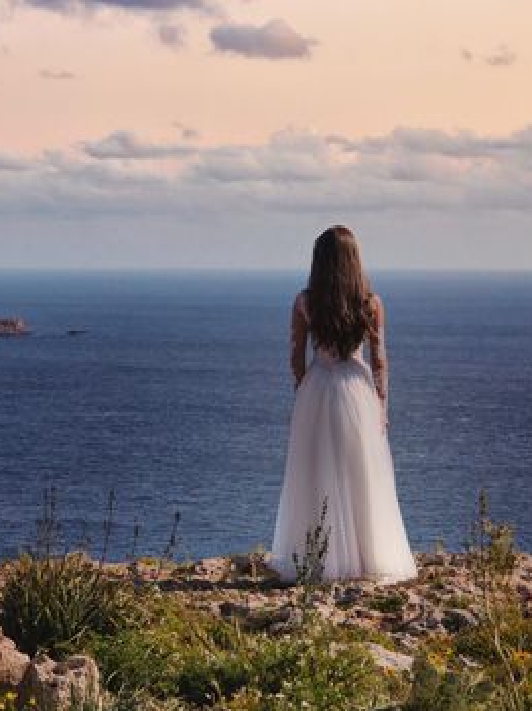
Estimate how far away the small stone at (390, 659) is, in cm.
982.8
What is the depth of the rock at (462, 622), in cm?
1201.2
